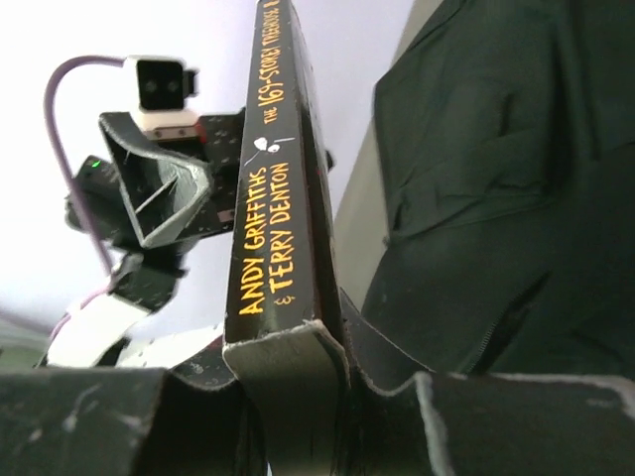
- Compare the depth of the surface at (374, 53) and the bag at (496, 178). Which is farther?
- the surface at (374, 53)
